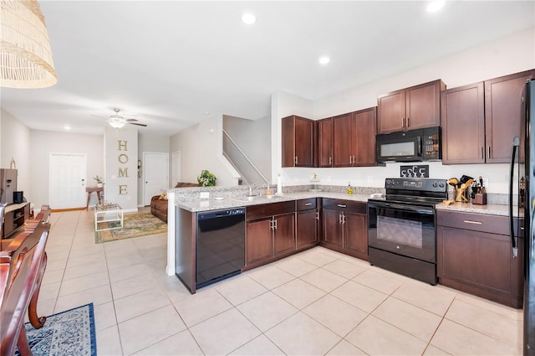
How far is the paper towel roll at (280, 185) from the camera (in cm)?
379.0
